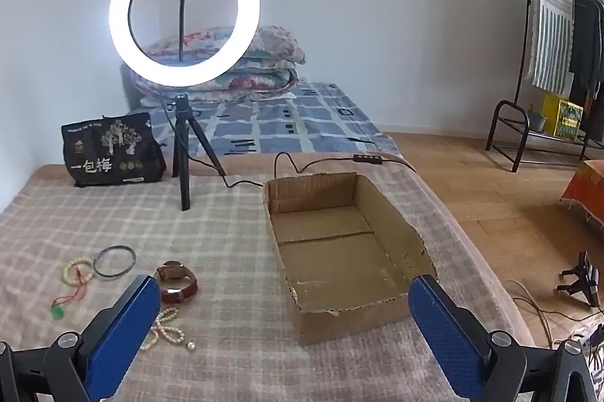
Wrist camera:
From the image, the width of the shallow cardboard box at (350, 254) is estimated at 18.5 cm.
Depth comparison of the shallow cardboard box at (350, 254) and the black snack bag: the farther is the black snack bag.
The distance between the lens and the black tripod at (185, 118) is 50.2 cm.
